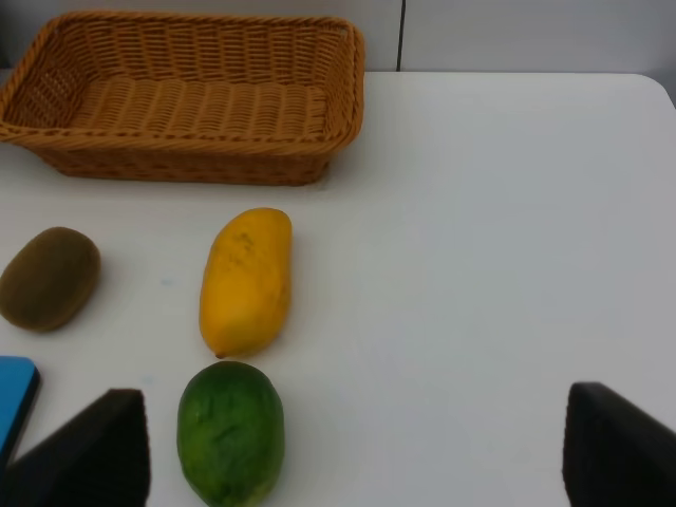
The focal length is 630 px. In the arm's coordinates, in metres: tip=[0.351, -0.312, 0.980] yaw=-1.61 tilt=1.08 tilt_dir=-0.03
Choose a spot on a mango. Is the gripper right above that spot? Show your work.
Mango: pixel (245, 279)
Spot straight below the gripper: below the picture
Offset right in the picture ≈ -0.067 m
Offset up in the picture ≈ 0.196 m
Picture right, in the arm's axes = (cos(yaw), sin(yaw)) = (cos(-1.61), sin(-1.61)) = (-0.039, -0.999)
Picture up, in the arm's axes = (-sin(yaw), cos(yaw)) = (0.999, -0.039)
Move = offset right × picture right + offset up × picture up = -0.067 × (-0.039, -0.999) + 0.196 × (0.999, -0.039) = (0.198, 0.059) m
New position = tip + move = (0.351, -0.312) + (0.198, 0.059) = (0.549, -0.253) m
Length of the move = √(0.198² + 0.059²) = 0.207 m
Lined up (within 0.02 m)? 0.207 ≥ 0.02, so no
